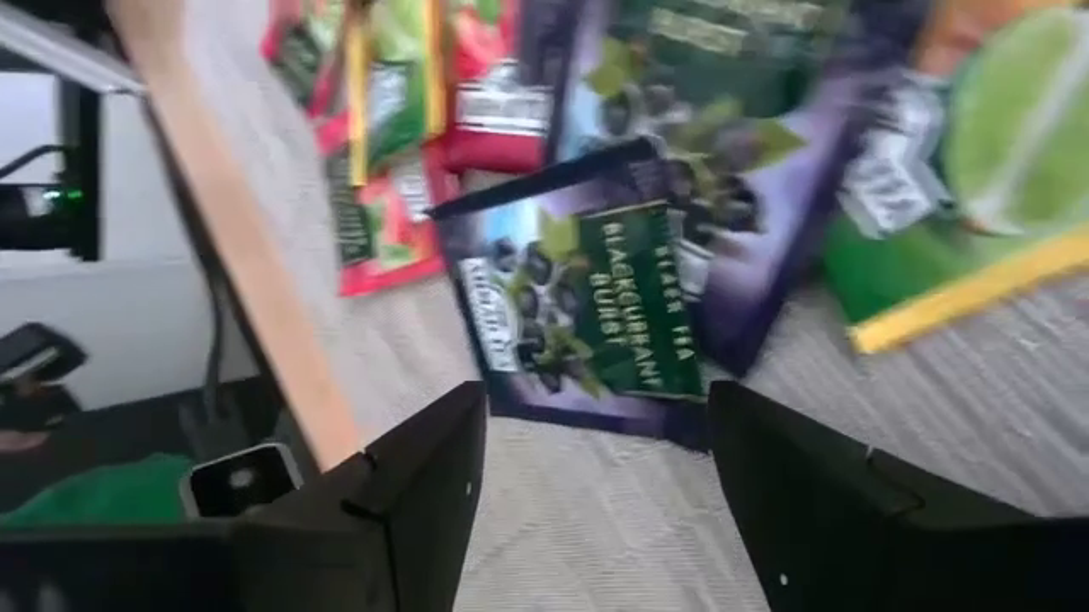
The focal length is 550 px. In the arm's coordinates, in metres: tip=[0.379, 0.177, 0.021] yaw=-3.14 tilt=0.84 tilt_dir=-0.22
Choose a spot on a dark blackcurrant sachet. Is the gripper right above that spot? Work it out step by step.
Dark blackcurrant sachet: pixel (586, 298)
Spot straight below the gripper: (645, 388)
Offset right in the image ≈ -0.015 m
Offset up in the image ≈ 0.018 m
Image right, in the arm's axes = (cos(yaw), sin(yaw)) = (cos(-3.14), sin(-3.14)) = (-1.000, -0.002)
Image up, in the arm's axes = (-sin(yaw), cos(yaw)) = (0.002, -1.000)
Move = offset right × image right + offset up × image up = -0.015 × (-1.000, -0.002) + 0.018 × (0.002, -1.000) = (0.015, -0.018) m
Target = tip + move = (0.379, 0.177) + (0.015, -0.018) = (0.394, 0.159) m
Length of the move = √(0.015² + (-0.018)²) = 0.023 m
Lined up (within 0.02 m)? 0.023 ≥ 0.02, so no
